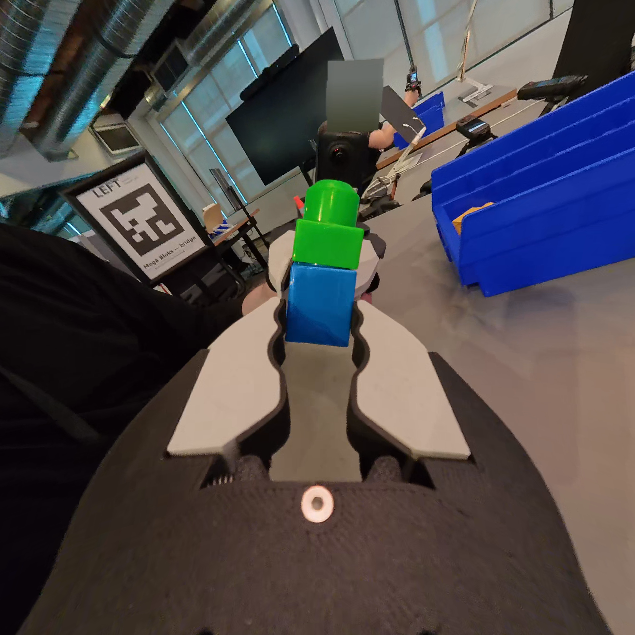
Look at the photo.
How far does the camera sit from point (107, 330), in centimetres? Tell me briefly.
The distance from the camera to point (107, 330) is 33.1 centimetres.
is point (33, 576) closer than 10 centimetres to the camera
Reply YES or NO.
NO.
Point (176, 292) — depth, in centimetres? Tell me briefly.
In this image, the depth of point (176, 292) is roughly 177.0 centimetres.
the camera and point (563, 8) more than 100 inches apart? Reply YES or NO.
YES.
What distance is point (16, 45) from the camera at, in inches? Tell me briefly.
Point (16, 45) sits 91.9 inches from the camera.
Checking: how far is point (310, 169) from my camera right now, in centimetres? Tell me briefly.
Relative to the camera, point (310, 169) sits at a depth of 379.6 centimetres.
